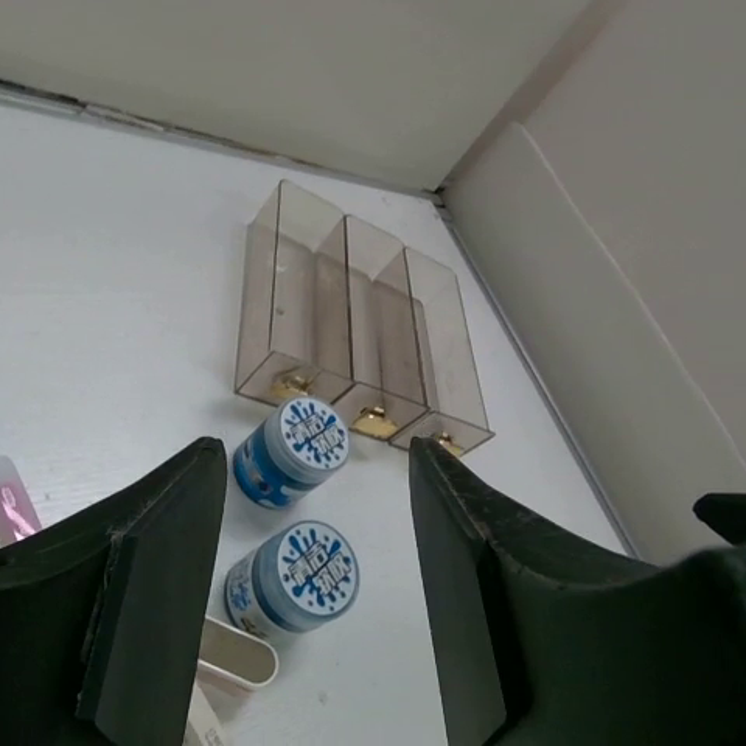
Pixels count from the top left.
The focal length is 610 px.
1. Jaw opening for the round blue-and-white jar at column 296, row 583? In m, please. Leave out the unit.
0.059
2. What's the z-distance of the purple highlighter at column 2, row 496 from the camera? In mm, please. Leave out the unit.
352
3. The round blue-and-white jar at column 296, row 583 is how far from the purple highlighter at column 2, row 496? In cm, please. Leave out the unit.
18.0
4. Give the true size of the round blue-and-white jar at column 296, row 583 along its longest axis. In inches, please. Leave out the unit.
3.6
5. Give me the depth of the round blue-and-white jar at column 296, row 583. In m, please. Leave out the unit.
0.368
